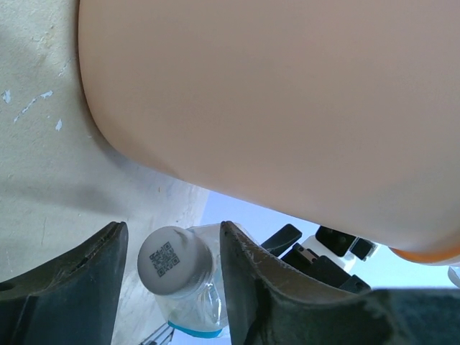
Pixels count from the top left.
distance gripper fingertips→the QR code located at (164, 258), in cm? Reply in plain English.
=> Straight-line range from the fingertips to the QR code located at (164, 258): 1.6 cm.
